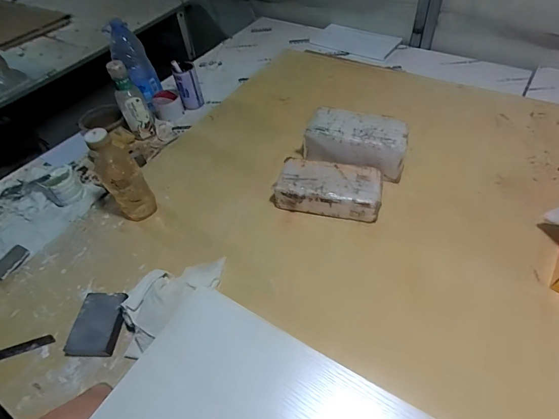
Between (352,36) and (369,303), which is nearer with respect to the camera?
(369,303)

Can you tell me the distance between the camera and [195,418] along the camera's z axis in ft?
1.271

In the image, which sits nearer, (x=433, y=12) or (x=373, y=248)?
(x=373, y=248)

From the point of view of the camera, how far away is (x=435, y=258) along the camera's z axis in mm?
613

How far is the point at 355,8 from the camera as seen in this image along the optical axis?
131.0cm

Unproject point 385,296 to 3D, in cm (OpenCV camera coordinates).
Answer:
(17.8, 14.7, 57.3)

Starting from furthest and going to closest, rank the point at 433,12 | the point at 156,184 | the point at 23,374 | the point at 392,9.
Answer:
the point at 392,9 > the point at 433,12 > the point at 156,184 > the point at 23,374

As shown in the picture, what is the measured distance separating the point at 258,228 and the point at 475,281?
1.285 feet

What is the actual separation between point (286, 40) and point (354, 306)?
101.4 cm

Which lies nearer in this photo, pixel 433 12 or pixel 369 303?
pixel 369 303

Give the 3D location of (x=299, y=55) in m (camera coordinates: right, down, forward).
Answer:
(0.068, -0.524, 1.158)

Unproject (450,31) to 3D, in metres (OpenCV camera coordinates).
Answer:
(0.532, -0.554, 1.061)

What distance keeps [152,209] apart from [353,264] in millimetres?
426

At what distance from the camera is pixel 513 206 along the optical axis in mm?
680

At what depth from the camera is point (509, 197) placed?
2.280 feet

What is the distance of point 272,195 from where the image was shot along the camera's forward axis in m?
0.725

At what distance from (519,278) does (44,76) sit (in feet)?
4.615

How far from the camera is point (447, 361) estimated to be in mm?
501

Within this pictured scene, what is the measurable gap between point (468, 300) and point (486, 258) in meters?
0.102

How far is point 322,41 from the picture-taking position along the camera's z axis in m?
1.189

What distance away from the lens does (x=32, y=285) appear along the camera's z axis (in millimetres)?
627

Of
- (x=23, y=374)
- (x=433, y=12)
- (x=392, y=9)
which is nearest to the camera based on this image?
(x=23, y=374)

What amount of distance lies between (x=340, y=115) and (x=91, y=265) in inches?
23.34
